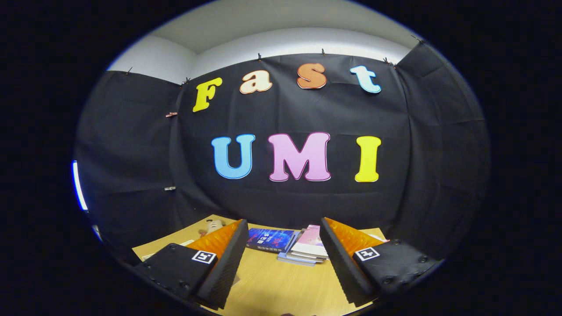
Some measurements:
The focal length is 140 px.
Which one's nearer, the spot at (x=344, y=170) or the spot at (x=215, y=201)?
It looks like the spot at (x=344, y=170) is nearer.
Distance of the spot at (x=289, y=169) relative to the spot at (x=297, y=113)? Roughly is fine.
About 389mm apart.
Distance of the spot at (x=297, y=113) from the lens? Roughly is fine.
816mm, roughly.
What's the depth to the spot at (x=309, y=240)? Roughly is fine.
About 515mm from the camera.
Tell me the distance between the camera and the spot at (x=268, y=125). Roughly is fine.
The spot at (x=268, y=125) sits about 856mm away.
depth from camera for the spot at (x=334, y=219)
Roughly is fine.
The camera is 801mm from the spot at (x=334, y=219).
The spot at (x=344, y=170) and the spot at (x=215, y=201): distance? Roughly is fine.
About 958mm.
